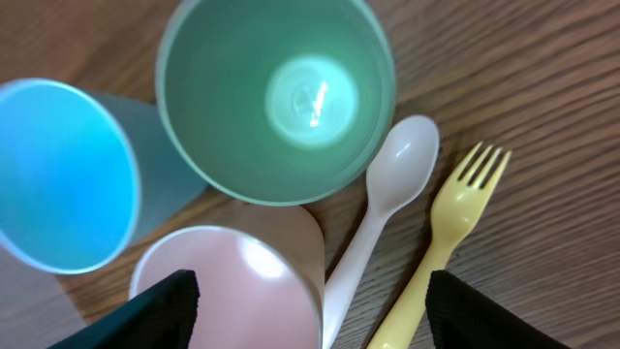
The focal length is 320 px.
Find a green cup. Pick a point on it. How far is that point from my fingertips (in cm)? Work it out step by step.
Where the fingertips would meet: pixel (306, 288), depth ≈ 9.5 cm
Green cup: pixel (276, 79), depth ≈ 17.4 cm
Forward = object depth - fingertip depth = 17.4 - 9.5 = 7.9 cm
Right of the fingertips ≈ -1.7 cm
Down from the fingertips ≈ -8.7 cm
Distance = sqrt(forward^2 + right^2 + down^2) = sqrt(7.9^2 + (-1.7)^2 + (-8.7)^2) = 11.9 cm
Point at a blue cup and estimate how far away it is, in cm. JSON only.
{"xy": [68, 178], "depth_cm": 15.3}
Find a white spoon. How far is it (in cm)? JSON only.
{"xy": [401, 166], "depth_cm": 17.3}
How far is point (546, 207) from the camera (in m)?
0.169
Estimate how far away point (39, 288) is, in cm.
24.1
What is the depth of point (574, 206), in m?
0.166
